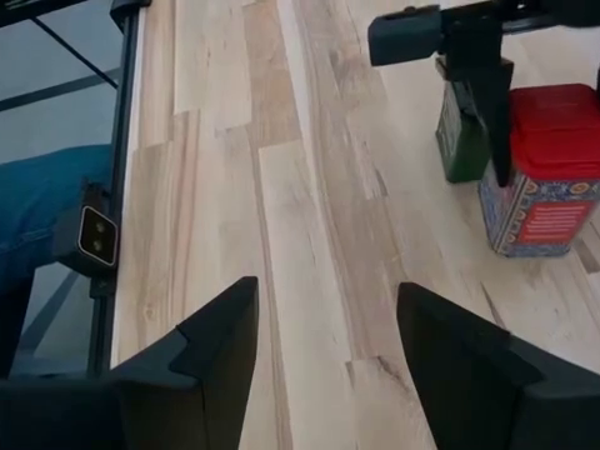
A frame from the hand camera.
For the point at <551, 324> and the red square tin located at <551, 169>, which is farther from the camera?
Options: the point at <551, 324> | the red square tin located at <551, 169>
the point at <551, 324>
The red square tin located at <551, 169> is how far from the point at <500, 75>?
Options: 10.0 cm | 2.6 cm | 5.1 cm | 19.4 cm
5.1 cm
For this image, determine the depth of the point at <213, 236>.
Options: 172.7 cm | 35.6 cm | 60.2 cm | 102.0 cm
35.6 cm
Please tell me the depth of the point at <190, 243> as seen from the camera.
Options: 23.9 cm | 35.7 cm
35.7 cm
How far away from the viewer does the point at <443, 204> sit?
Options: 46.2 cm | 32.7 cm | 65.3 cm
32.7 cm
